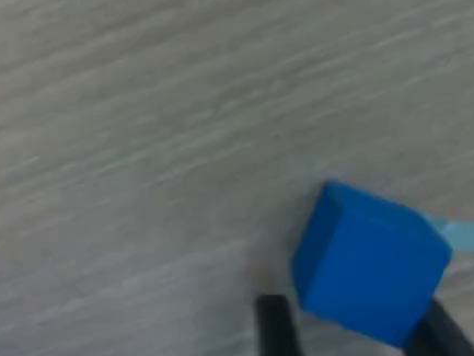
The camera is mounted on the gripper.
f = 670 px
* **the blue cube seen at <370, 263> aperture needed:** 3.2 centimeters
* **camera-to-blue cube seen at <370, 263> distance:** 14.5 centimeters
